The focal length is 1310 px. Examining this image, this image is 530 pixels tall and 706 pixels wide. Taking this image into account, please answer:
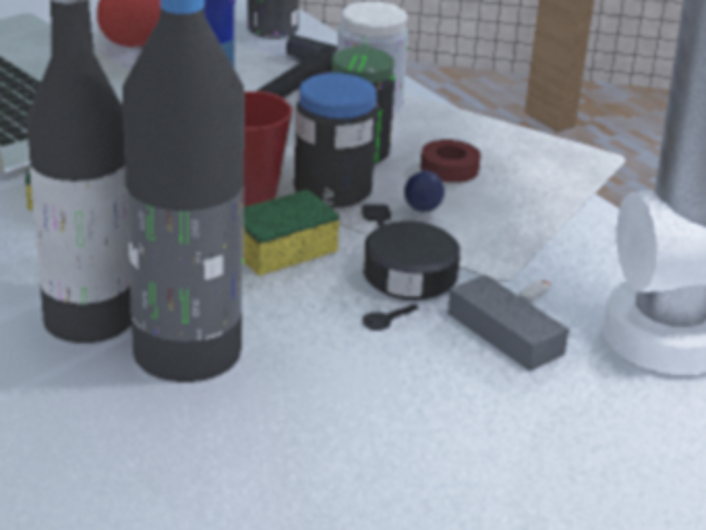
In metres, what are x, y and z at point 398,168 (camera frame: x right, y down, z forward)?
(0.046, -0.098, 1.341)

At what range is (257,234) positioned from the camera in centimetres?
114.2

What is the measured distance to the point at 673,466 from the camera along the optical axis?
0.973 m

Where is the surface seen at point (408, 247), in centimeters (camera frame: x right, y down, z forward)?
(4.8, -1.5, 114.4)

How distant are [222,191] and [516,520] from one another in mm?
310

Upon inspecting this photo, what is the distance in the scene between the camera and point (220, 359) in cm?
102.7

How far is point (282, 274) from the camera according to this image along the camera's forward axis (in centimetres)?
116.5

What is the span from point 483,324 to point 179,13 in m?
0.374

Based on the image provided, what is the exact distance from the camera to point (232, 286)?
1.004 meters

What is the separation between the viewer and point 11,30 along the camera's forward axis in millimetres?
1570

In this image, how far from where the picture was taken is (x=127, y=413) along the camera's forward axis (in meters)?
0.990

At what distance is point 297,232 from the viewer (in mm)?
1158

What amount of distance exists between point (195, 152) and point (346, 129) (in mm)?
317

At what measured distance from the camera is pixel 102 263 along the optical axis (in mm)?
1027

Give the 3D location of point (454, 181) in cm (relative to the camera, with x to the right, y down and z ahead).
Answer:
(10.1, -8.4, 131.9)
